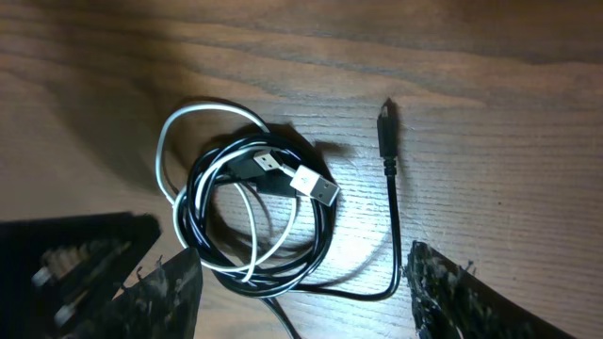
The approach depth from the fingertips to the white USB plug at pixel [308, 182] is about 3.2 inches.
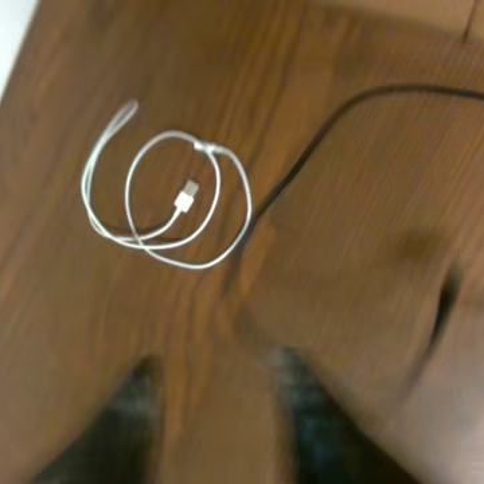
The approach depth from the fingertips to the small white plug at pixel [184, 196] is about 11.6 inches.
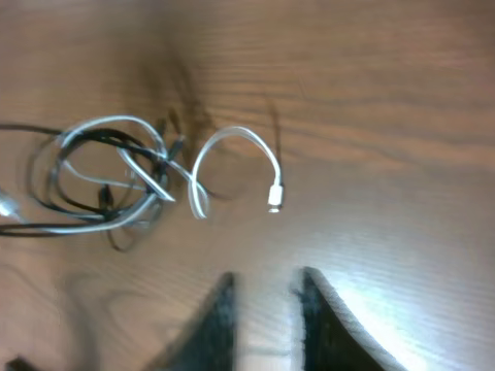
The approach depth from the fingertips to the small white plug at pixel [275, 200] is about 8.3 inches.
